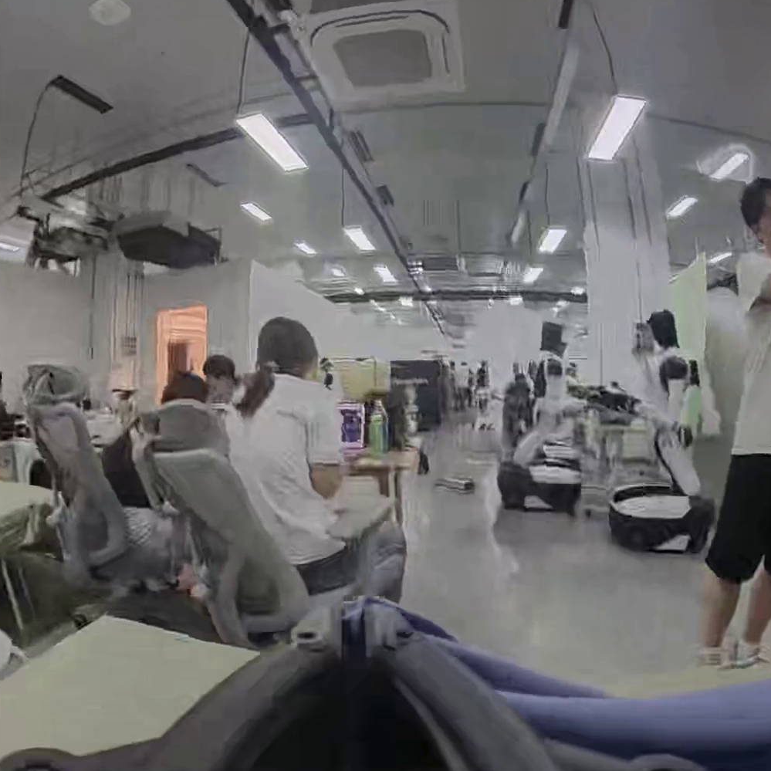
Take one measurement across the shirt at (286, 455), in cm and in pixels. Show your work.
Physical size: about 53.7 cm
Edges: (275, 376), (303, 564)
Size in the image = sqrt((303 - 275)^2 + (564 - 376)^2) = 190 px
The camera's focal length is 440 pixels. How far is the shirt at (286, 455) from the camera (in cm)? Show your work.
Distance from the camera = focal length * physical size / size in the image = 440 * 53.7 / 190 = 124.4 cm
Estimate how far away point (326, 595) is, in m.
1.18
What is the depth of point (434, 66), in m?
2.32
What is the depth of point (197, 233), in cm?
630.6
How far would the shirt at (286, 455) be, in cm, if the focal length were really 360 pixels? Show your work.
Distance from the camera = focal length * physical size / size in the image = 360 * 53.7 / 190 = 101.7 cm
